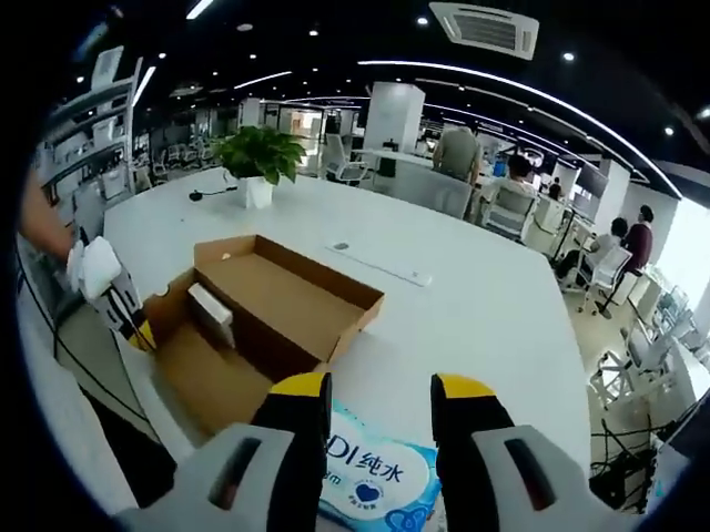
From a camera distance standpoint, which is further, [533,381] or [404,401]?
[533,381]

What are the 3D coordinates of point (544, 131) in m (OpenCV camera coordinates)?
(4.411, -3.628, 4.007)

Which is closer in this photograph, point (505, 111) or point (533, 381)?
point (533, 381)

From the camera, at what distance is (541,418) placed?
26.5 cm

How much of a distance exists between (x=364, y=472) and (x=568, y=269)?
3.269 metres

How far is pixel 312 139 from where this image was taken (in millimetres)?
5586

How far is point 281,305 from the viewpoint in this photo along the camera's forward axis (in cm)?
31.4

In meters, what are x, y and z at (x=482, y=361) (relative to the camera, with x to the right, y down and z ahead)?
(0.198, 0.164, 0.372)

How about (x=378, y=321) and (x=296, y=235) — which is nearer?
(x=378, y=321)

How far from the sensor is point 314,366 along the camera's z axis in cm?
24.6

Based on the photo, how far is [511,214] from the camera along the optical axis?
2.002m

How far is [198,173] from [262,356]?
6.057 feet

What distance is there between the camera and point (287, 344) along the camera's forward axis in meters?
0.256

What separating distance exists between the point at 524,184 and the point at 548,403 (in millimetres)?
2183

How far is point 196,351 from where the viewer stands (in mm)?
286

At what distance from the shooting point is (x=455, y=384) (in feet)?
0.299

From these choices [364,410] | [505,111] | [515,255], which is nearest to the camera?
[364,410]

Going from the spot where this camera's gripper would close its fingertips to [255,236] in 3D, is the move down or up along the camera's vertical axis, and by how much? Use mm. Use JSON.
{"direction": "up", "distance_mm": 130}

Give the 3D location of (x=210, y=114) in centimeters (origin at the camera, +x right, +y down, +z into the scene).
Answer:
(-451.0, -436.4, 419.7)

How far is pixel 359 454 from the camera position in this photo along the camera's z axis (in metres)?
0.135

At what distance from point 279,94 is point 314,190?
279.44 inches

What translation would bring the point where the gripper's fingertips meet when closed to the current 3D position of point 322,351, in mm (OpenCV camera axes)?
(-69, 36, 125)

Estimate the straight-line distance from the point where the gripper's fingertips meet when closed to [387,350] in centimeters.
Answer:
25.7

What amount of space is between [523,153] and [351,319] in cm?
334.1

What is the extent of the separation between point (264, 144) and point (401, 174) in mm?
876

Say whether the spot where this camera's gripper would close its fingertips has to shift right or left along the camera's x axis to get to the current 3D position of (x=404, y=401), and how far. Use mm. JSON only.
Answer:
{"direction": "right", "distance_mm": 34}

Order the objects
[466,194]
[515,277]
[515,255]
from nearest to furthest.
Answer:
[515,277], [515,255], [466,194]
